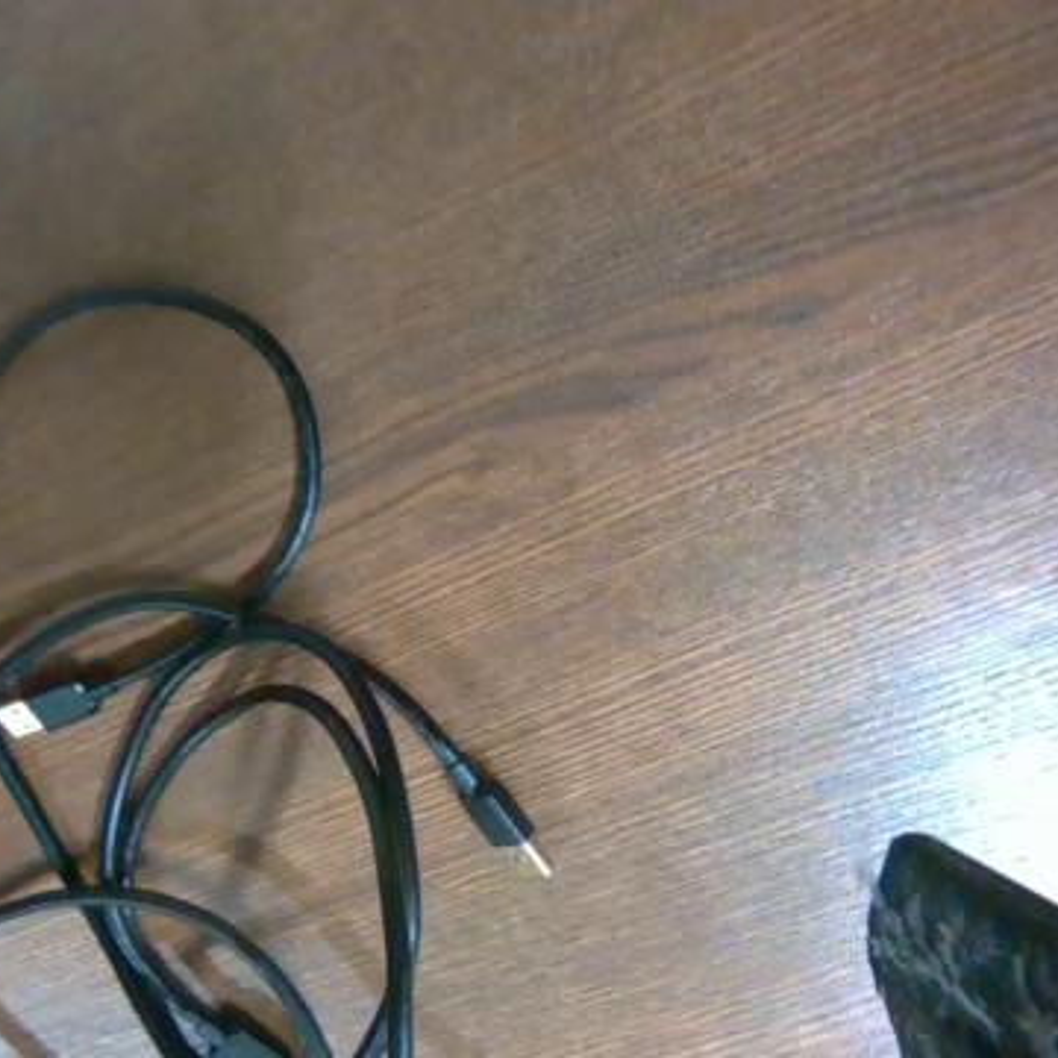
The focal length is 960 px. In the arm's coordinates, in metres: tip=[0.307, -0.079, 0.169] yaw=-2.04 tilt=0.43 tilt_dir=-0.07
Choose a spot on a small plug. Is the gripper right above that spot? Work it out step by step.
Small plug: at (492, 806)
Going straight down, the gripper lands at: (528, 632)
Gap right in the picture ≈ -0.010 m
Gap up in the picture ≈ -0.050 m
Picture right, in the arm's axes = (cos(yaw), sin(yaw)) = (cos(-2.04), sin(-2.04)) = (-0.452, -0.892)
Picture up, in the arm's axes = (-sin(yaw), cos(yaw)) = (0.892, -0.452)
Move = gap right * picture right + gap up * picture up = -0.010 * (-0.452, -0.892) + (-0.050) * (0.892, -0.452) = (-0.040, 0.032) m
New position = tip + move = (0.307, -0.079) + (-0.040, 0.032) = (0.267, -0.047) m
Length of the move = sqrt((-0.040)^2 + 0.032^2) = 0.051 m
Lined up (within 0.02 m)? 0.051 >= 0.02, so no
